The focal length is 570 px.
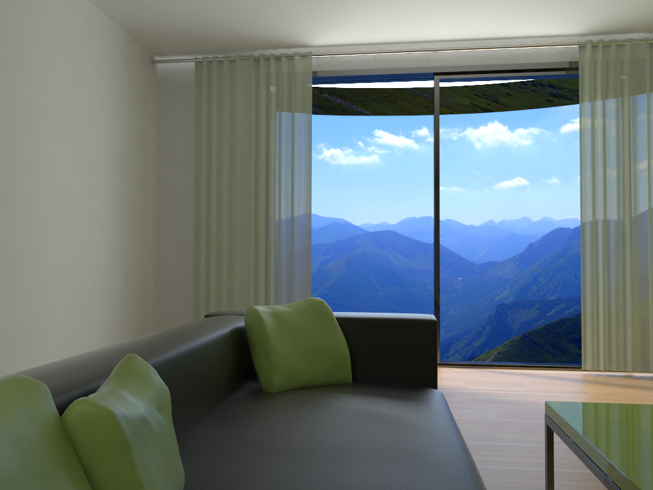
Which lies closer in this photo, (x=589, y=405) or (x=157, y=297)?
(x=589, y=405)

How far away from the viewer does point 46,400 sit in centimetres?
79

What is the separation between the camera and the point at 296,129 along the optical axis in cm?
468

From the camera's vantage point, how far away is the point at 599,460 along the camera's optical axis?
1.53 m

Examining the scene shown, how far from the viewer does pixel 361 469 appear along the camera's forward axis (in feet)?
4.36

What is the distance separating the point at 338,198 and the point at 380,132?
1.51 m

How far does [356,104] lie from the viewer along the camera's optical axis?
35.9 ft

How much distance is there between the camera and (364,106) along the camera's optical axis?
35.9 feet

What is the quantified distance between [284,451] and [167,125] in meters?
4.08

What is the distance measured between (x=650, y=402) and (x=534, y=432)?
113cm

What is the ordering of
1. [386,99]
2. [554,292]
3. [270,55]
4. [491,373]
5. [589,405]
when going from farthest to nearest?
[386,99], [554,292], [270,55], [491,373], [589,405]

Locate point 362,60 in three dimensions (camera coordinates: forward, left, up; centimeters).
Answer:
(478, -30, 155)

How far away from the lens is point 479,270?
1061 centimetres

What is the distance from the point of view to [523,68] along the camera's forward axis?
4603 mm

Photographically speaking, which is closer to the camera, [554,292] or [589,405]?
[589,405]

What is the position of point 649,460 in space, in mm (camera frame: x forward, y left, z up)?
(1462, -835, -556)

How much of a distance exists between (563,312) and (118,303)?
8.24 m

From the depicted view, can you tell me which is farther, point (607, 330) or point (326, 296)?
point (326, 296)

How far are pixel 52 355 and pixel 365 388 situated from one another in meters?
2.23

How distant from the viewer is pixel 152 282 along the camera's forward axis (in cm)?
487

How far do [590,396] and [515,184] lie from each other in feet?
24.2

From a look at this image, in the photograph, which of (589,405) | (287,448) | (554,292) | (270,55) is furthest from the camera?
(554,292)

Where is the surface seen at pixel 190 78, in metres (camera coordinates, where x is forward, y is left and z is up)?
(4.96, 1.19, 1.46)
